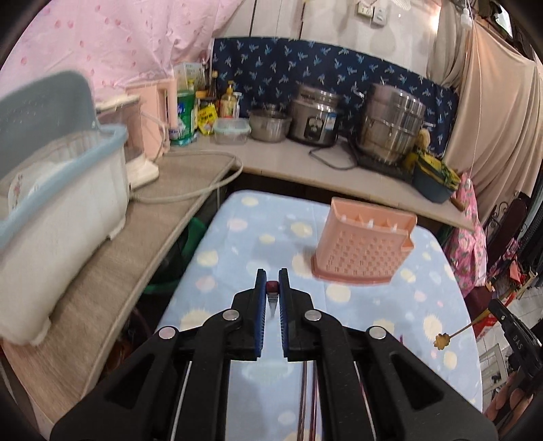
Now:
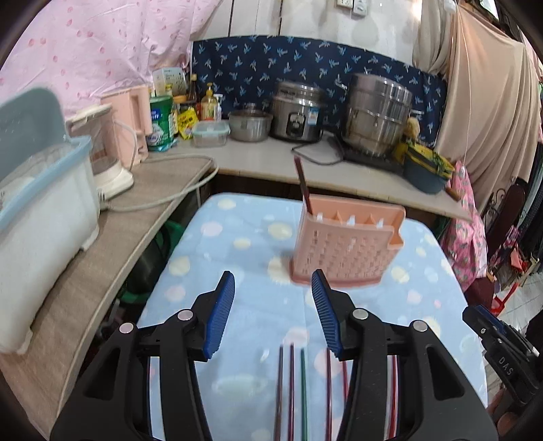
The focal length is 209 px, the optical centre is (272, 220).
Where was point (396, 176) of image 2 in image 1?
[405, 184]
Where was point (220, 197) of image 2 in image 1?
[243, 194]
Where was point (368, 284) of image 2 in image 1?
[380, 282]
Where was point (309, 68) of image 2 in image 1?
[328, 73]
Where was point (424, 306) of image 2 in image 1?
[428, 305]
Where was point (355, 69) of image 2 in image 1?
[372, 77]
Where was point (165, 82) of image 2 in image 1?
[186, 77]
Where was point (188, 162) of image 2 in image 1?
[212, 158]
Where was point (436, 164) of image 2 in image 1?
[444, 175]
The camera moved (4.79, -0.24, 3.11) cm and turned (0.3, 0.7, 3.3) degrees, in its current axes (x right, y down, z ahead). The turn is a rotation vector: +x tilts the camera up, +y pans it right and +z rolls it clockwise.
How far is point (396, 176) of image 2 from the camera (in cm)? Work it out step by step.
In image 1: (405, 184)
Lens distortion: too large to triangulate
Depth by eye ≈ 75.4 cm
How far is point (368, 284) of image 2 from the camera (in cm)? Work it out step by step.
In image 1: (380, 282)
Lens distortion: too large to triangulate
Depth by eye ≈ 36.3 cm
